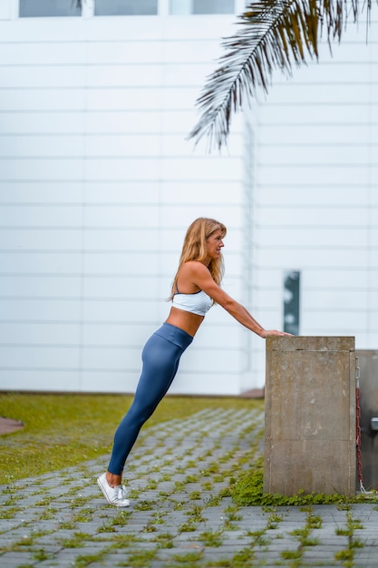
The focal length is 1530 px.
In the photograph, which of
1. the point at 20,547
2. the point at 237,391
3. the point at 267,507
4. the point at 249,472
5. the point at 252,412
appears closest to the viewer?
the point at 20,547

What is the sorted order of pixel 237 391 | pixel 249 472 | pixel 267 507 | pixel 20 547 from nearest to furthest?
pixel 20 547
pixel 267 507
pixel 249 472
pixel 237 391

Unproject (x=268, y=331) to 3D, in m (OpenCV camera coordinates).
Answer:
(0.54, 0.32, 10.40)

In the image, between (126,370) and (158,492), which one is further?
(126,370)

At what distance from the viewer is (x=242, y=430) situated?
20107mm

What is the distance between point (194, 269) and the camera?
1041cm

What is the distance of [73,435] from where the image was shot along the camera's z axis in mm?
18398

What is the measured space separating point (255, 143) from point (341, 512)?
2638cm

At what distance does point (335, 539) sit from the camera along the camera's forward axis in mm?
8230

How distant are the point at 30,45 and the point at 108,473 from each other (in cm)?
2451

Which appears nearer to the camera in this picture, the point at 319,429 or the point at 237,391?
the point at 319,429

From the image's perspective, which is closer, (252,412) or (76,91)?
(252,412)

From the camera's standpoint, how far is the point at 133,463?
14.6m

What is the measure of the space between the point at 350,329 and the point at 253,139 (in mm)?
4949

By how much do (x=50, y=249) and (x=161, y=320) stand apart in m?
3.00

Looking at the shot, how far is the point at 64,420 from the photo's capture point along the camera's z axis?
21862mm

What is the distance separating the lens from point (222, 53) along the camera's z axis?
1318 inches

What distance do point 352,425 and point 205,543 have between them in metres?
2.50

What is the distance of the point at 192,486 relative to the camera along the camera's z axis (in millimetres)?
12089

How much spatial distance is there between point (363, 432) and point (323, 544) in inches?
153

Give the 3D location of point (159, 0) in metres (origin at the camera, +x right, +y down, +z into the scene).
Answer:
(-0.66, -6.23, 33.58)

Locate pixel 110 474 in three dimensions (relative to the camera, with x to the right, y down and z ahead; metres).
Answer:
(-0.54, 1.30, 10.41)

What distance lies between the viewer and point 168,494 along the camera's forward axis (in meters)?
11.4
